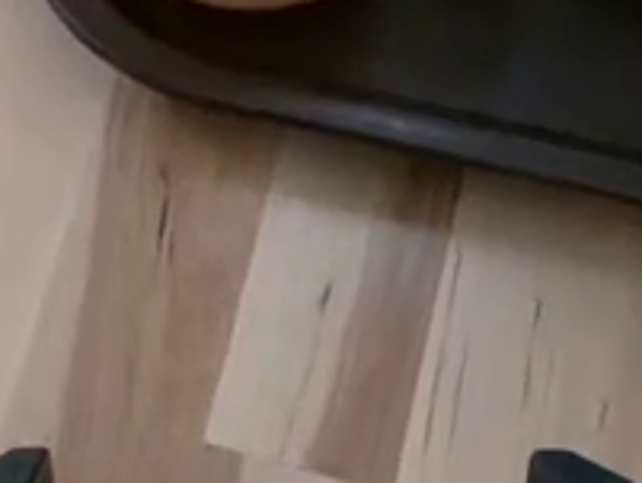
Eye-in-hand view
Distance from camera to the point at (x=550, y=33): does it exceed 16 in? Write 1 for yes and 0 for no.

0

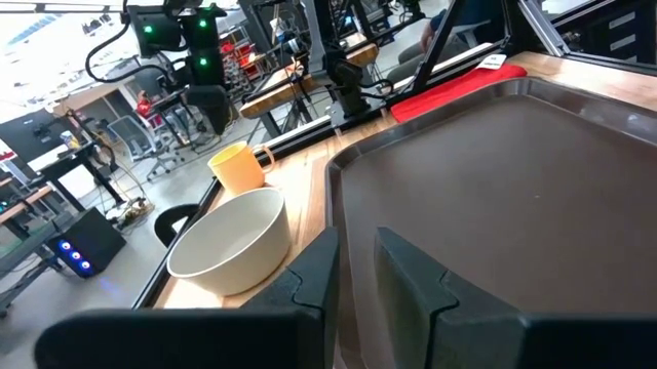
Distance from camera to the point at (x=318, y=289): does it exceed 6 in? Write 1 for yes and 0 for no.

0

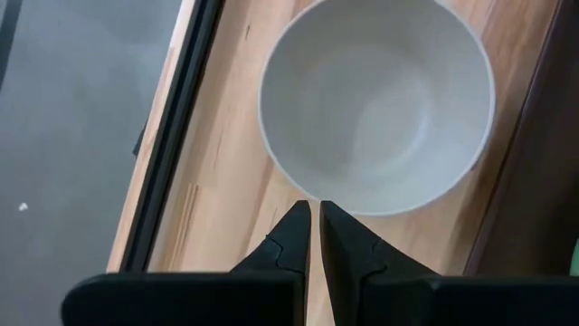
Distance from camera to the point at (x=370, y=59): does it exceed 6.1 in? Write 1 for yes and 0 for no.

1

